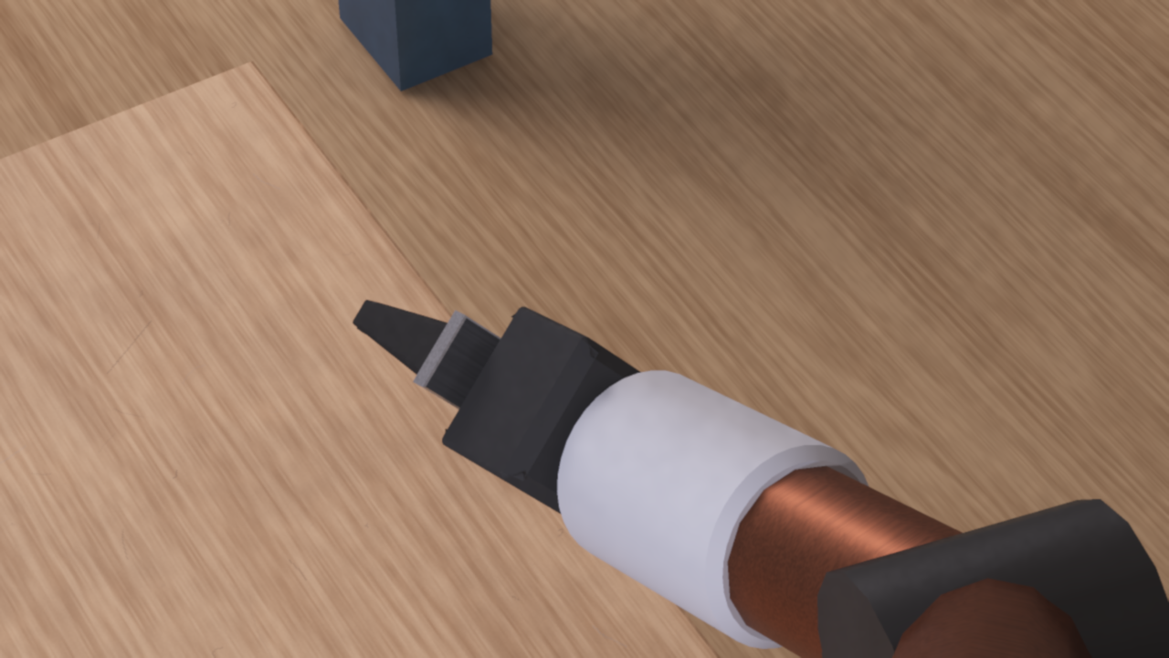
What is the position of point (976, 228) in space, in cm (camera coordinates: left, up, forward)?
(-32.9, 8.4, 217.1)

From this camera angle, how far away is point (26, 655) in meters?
0.954

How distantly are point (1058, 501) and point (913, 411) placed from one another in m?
0.137

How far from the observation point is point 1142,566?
21.99 inches

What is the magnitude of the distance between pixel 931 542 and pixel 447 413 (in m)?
0.472

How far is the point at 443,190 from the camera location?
2.201m

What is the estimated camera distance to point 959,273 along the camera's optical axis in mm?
2137

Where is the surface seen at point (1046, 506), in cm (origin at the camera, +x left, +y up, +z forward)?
(-35.2, -13.5, 197.3)

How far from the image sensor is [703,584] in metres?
0.621

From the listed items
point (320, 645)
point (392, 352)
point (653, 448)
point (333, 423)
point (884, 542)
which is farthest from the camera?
point (333, 423)

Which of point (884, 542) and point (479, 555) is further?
point (479, 555)

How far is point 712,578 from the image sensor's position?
2.032 feet

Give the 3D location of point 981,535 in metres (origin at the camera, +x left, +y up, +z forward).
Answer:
(-0.087, -0.046, 0.570)

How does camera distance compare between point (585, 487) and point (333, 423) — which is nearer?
point (585, 487)

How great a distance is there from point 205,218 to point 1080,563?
61.8 cm

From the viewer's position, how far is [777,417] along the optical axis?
2032 millimetres

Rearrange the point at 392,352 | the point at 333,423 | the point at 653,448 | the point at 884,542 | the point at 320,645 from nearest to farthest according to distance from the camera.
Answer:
the point at 884,542 < the point at 653,448 < the point at 392,352 < the point at 320,645 < the point at 333,423

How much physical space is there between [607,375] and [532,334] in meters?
0.025

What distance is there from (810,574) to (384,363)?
0.477 meters

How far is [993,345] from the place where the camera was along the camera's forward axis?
208.3cm

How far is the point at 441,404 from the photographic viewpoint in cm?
103.7

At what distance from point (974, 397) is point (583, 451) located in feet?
4.656

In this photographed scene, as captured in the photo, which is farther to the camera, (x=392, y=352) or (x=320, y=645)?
(x=320, y=645)
